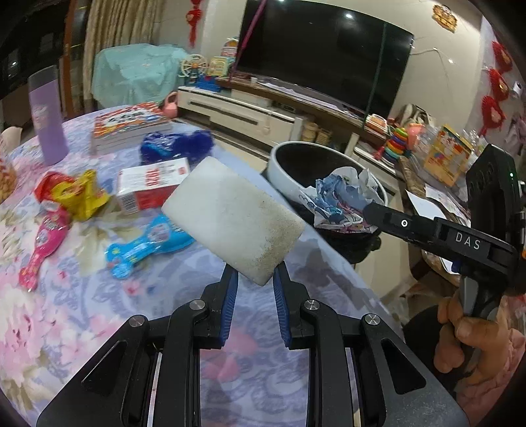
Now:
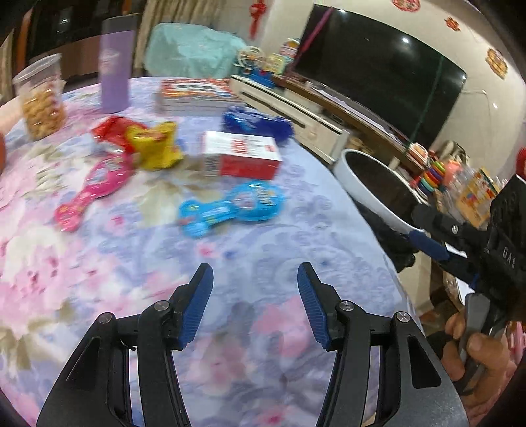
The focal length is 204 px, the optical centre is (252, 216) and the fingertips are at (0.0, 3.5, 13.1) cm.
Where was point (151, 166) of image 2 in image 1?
[81, 217]
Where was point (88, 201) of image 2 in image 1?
[39, 261]
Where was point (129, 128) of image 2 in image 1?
[56, 186]
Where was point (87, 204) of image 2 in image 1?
[39, 265]
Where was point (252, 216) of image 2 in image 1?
[170, 247]
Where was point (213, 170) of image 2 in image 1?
[132, 208]
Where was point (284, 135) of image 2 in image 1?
[204, 149]
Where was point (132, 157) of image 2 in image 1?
[67, 211]
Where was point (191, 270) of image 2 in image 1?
[121, 309]
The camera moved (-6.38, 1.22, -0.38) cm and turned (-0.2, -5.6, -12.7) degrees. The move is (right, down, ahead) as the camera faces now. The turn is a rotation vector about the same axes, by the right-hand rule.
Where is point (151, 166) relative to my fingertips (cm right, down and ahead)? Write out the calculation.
Match in image 1: (81, 217)
Lens distortion: too large to triangulate
Depth ≈ 19.0 cm
Right of the camera ≈ -10.7 cm
Down from the camera ≈ -5.2 cm
Offset = (right, down, depth) - fingertips = (-10.7, -5.2, 19.0) - (0.0, 3.5, 13.1) = (-10.7, -8.7, 5.9) cm
Between the fingers? no
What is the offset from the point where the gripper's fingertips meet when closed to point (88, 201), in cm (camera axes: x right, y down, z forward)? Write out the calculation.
Match in image 1: (39, 261)
Lens distortion: too large to triangulate
Depth ≈ 14.3 cm
Right of the camera ≈ -15.3 cm
Down from the camera ≈ -1.4 cm
Offset = (right, down, depth) - fingertips = (-15.3, -1.4, 14.3) - (0.0, 3.5, 13.1) = (-15.3, -4.9, 1.2) cm
Between the fingers? no
